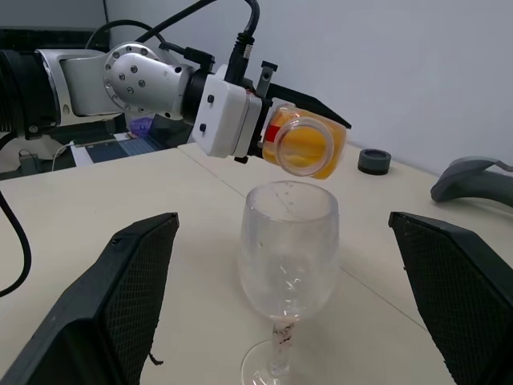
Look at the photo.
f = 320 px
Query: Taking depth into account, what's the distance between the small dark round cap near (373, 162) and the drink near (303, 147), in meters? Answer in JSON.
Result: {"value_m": 0.474}
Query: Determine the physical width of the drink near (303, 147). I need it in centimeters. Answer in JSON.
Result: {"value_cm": 5.7}
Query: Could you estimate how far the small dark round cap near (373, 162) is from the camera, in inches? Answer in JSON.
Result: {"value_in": 25.3}
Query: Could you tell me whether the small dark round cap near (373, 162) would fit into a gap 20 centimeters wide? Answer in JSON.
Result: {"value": true}
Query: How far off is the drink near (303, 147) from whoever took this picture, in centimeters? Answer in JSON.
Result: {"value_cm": 22.0}
